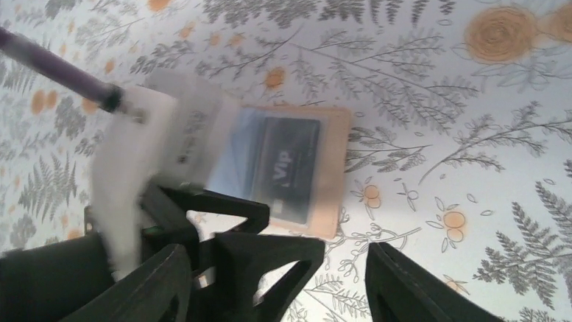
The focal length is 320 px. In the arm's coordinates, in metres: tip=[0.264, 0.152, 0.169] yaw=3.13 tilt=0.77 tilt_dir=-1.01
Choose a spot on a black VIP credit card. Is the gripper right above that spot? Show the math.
Black VIP credit card: at (288, 155)
Going straight down, the gripper lands at: (386, 228)
Error right in the picture ≈ -0.078 m
Error up in the picture ≈ 0.060 m
Picture right, in the arm's axes = (cos(yaw), sin(yaw)) = (cos(3.13), sin(3.13)) = (-1.000, 0.012)
Picture up, in the arm's axes = (-sin(yaw), cos(yaw)) = (-0.012, -1.000)
Move = error right × picture right + error up × picture up = -0.078 × (-1.000, 0.012) + 0.060 × (-0.012, -1.000) = (0.077, -0.061) m
Goal = tip + move = (0.264, 0.152) + (0.077, -0.061) = (0.341, 0.091) m
Length of the move = √(0.077² + (-0.061)²) = 0.098 m
Lined up (within 0.02 m)? 0.098 ≥ 0.02, so no
